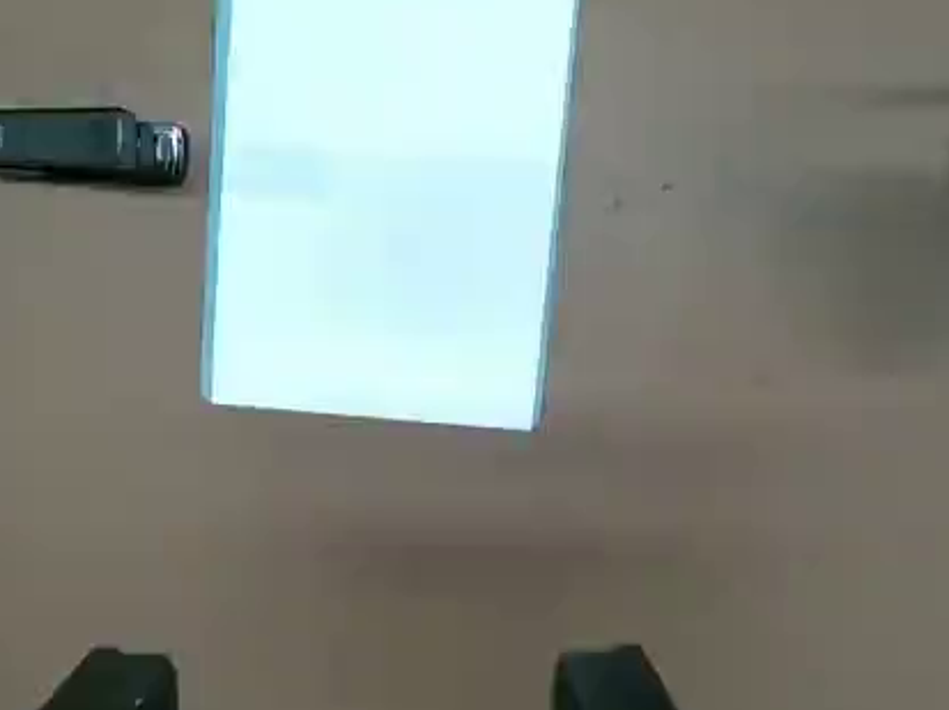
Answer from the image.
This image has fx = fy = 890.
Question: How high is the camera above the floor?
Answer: about 22 in

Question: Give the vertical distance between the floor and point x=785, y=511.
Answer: about 0 in

